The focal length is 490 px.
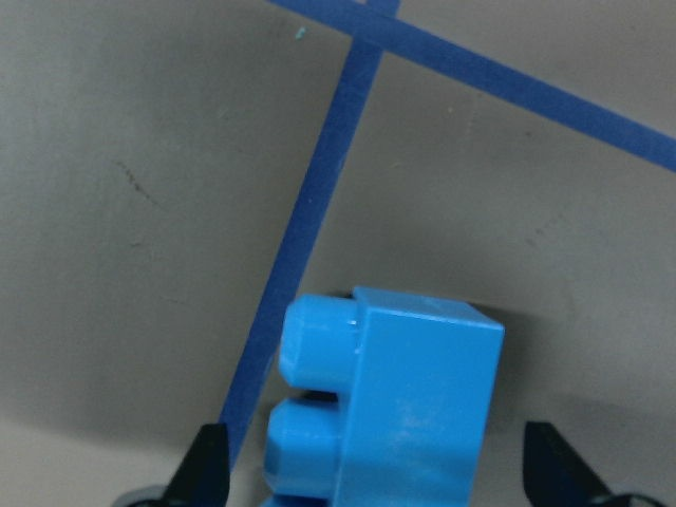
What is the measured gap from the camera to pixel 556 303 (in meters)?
0.166

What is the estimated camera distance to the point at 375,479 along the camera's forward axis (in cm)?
13.0

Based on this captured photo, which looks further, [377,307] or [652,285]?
[652,285]

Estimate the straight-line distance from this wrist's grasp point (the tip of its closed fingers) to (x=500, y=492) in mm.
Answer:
52

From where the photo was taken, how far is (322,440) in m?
0.134

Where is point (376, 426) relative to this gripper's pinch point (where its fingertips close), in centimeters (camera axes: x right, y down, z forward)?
(-0.3, -1.3, -3.1)

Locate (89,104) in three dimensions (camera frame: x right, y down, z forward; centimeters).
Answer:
(-7.5, -4.5, 14.6)

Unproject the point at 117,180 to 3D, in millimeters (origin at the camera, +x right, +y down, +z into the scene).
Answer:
(-68, -23, 149)

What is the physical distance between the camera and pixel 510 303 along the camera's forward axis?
0.165 m

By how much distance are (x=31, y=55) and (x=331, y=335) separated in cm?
11.9

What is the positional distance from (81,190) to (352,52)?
3.64 inches

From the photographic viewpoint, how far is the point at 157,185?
15.0 cm

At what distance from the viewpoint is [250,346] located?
0.519 ft

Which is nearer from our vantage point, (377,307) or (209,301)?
(377,307)

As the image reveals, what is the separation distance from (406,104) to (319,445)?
4.13 inches

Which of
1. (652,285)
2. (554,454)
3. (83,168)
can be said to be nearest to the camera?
(554,454)

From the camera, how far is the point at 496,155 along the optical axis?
0.159 metres

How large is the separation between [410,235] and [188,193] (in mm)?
71

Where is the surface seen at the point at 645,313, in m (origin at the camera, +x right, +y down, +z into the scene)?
(0.106, 0.020, 0.170)

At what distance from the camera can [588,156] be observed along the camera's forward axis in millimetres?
161

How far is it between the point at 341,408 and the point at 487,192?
3.24 inches

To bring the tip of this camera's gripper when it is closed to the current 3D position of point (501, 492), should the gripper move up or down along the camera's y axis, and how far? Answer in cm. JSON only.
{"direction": "down", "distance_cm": 2.6}

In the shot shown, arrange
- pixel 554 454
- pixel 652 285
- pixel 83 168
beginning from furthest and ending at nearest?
pixel 652 285 > pixel 83 168 > pixel 554 454

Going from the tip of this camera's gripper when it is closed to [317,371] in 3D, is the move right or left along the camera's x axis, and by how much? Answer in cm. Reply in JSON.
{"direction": "left", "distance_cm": 1.9}

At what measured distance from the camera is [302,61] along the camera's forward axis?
0.492 ft
